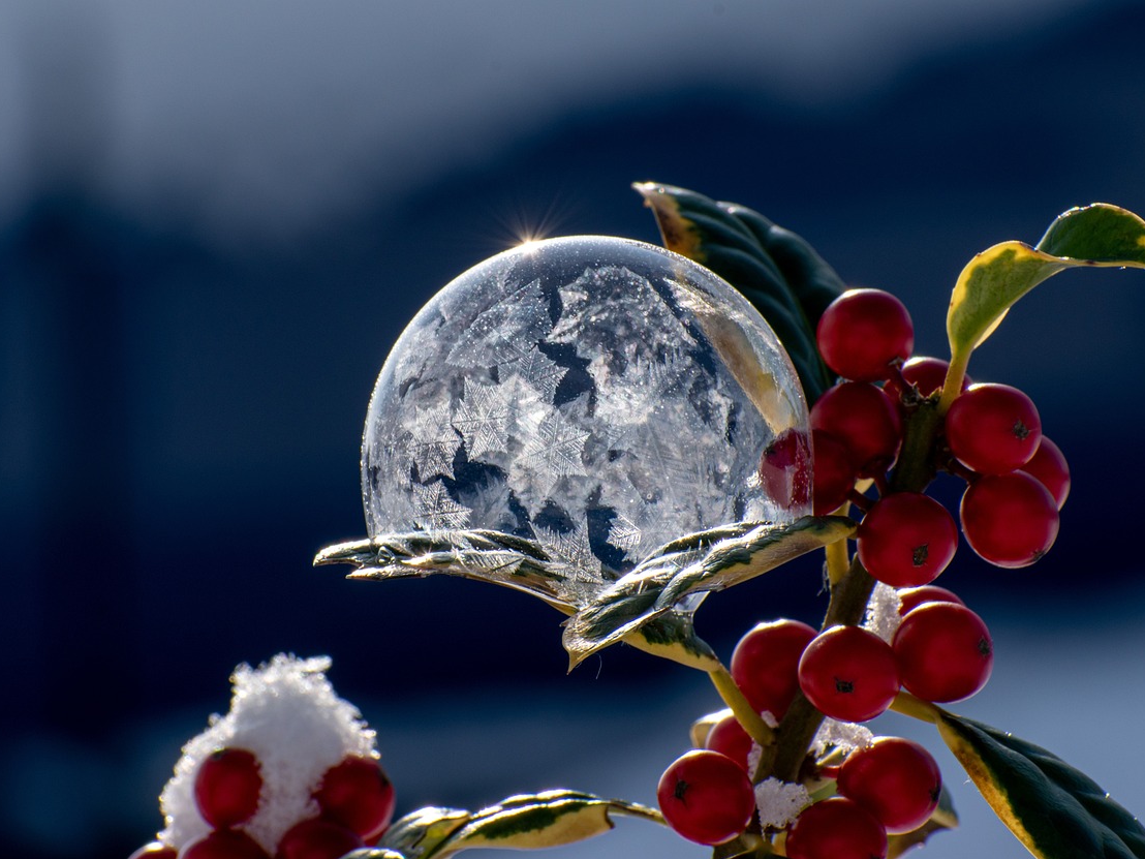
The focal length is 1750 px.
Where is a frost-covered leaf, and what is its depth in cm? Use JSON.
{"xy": [517, 575], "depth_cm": 13.9}
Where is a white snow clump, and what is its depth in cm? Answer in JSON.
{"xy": [277, 741], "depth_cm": 19.5}
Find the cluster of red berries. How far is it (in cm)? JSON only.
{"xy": [964, 449], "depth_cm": 15.8}
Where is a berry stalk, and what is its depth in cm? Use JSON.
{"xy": [854, 593], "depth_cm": 16.9}
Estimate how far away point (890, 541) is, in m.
0.155
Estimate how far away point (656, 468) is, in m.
0.140
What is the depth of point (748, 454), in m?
0.143
